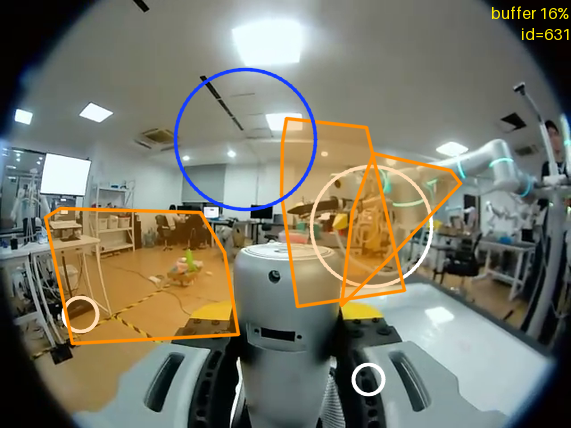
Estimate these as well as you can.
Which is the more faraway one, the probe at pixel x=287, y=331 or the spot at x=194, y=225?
The spot at x=194, y=225
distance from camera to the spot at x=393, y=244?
Roughly 6.7 ft
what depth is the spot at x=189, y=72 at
Roughly 4.9 ft
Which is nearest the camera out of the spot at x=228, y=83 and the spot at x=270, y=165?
The spot at x=228, y=83
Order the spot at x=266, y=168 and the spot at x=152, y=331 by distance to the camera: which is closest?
The spot at x=152, y=331
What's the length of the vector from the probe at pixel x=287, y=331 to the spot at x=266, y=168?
Roughly 16.5 ft
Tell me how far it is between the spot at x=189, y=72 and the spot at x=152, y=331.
Roughly 8.9 ft
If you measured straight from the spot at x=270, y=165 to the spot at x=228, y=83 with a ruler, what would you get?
Roughly 9.9 ft
